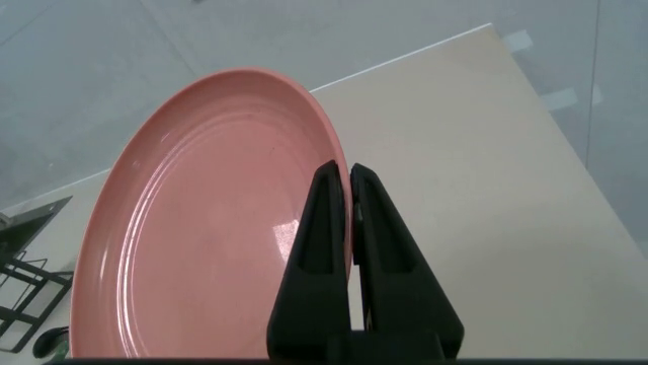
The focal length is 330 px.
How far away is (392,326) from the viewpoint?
0.224 ft

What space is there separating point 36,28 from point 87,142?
1.206ft

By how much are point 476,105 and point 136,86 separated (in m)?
0.794

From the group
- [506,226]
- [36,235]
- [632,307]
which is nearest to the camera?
[632,307]

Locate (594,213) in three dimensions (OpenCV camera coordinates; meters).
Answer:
(0.238, 0.027, 0.279)

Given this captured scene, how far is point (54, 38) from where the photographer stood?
0.755 metres

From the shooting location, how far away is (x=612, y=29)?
1.903 ft

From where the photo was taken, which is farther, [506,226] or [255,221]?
[506,226]

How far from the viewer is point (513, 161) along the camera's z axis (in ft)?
1.158

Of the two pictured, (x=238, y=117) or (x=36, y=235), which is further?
(x=36, y=235)

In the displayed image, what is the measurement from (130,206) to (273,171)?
0.091m

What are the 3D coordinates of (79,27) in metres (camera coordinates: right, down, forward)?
(-0.537, -0.344, 0.726)

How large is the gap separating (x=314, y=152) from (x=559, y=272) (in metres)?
0.250

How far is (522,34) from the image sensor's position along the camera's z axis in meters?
0.603

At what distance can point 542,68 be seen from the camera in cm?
64.2

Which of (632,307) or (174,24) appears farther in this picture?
(174,24)

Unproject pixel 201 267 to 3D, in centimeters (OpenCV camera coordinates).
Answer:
(-5.7, 4.1, 15.7)

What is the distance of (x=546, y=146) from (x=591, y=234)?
114 mm

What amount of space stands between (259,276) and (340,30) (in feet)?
2.021

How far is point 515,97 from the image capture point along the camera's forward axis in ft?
1.364

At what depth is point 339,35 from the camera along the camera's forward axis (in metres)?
0.659

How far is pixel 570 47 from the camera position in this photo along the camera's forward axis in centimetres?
60.7

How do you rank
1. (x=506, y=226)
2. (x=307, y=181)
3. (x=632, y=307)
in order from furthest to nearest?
1. (x=506, y=226)
2. (x=632, y=307)
3. (x=307, y=181)
